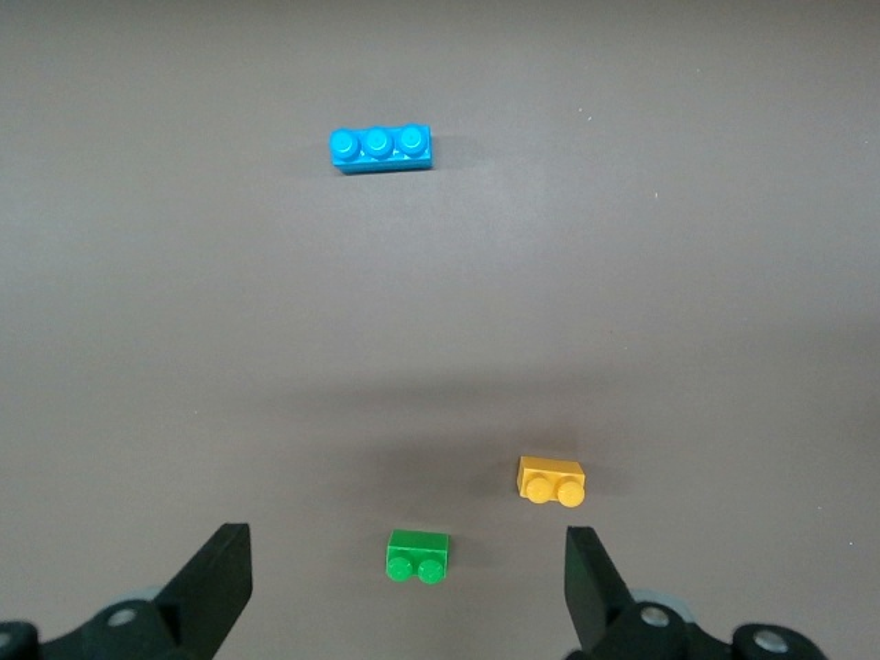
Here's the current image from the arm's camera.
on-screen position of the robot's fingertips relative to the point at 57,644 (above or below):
above
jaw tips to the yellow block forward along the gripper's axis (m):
0.35
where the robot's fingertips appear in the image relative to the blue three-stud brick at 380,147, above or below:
below
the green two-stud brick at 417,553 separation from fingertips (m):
0.42
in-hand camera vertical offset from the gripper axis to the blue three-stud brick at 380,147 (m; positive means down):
-0.20
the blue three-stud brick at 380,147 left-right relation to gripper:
left
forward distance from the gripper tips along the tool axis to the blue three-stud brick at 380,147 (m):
0.33
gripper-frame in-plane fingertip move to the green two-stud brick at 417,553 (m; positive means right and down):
(-0.02, +0.20)
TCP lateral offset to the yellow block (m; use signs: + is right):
+0.11
